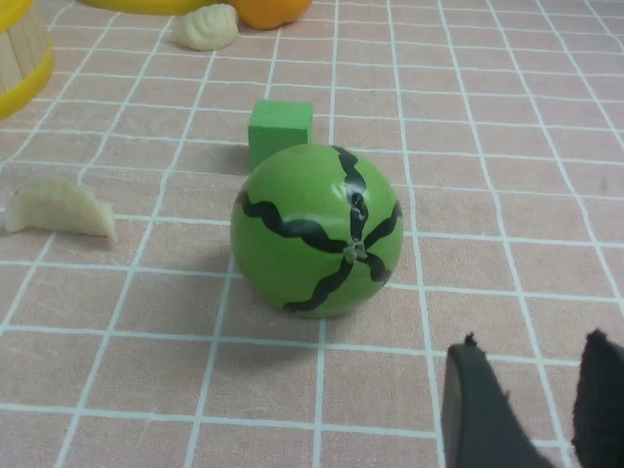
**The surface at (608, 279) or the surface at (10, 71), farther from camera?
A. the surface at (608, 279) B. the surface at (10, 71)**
B.

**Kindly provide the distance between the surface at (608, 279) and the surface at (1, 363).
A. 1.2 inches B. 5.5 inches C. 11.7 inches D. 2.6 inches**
C.

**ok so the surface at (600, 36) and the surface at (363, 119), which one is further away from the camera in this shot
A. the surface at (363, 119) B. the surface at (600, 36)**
B.

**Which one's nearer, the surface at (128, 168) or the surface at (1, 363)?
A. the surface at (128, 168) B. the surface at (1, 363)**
B.

